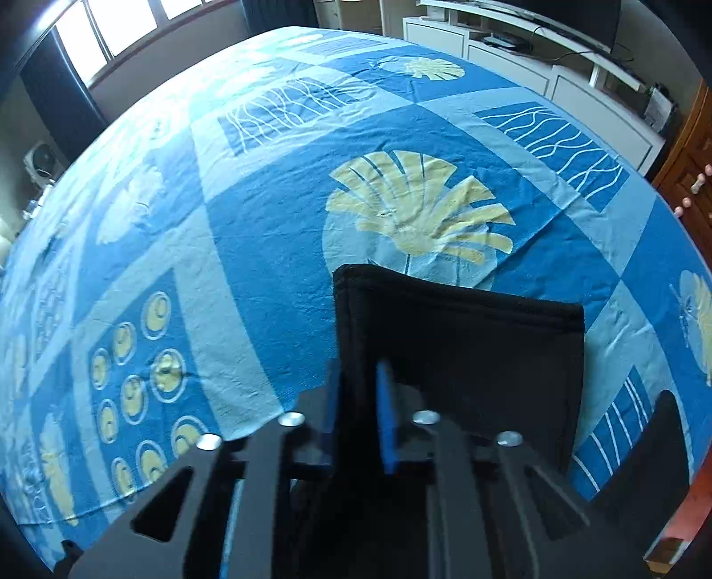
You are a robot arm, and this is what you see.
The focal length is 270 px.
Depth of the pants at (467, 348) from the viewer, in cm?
Maybe 12.5 centimeters.
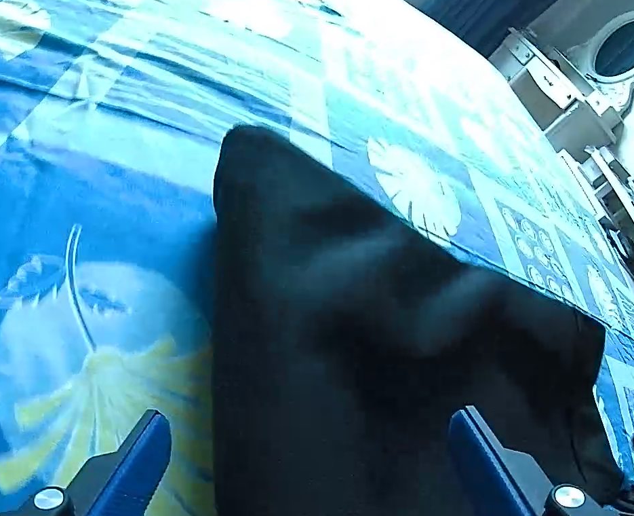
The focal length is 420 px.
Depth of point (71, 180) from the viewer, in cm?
Maybe 19.7 centimeters.
